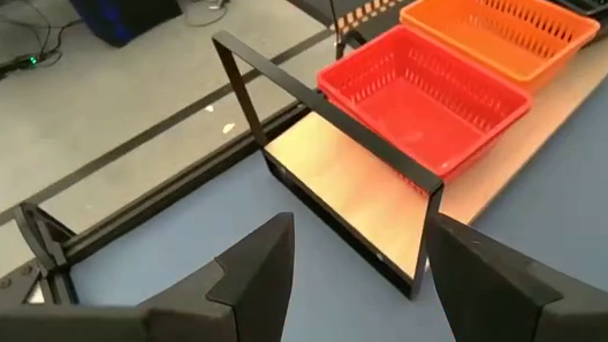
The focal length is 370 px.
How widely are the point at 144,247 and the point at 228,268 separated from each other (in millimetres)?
360

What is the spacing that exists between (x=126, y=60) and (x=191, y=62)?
39.0 centimetres

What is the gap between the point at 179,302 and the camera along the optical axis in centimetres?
6.1

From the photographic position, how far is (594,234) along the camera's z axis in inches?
12.57

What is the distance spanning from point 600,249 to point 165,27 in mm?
2271

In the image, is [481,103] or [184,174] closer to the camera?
[481,103]

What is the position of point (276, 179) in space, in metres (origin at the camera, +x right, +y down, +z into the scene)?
(-0.029, 0.009, 0.417)

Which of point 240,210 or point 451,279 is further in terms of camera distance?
point 240,210

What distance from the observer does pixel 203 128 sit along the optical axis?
1.622 metres

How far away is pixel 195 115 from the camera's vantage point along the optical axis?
1677 mm

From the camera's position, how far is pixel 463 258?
8.0 cm

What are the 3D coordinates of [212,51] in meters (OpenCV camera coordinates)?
(-0.465, -0.611, 1.928)

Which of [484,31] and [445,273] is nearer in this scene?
[445,273]

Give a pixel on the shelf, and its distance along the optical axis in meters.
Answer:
[334,166], 0.359 meters

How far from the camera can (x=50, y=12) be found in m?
2.345

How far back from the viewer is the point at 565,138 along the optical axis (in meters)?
0.385

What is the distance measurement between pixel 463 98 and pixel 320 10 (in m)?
1.807

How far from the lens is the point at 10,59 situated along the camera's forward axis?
2146 mm
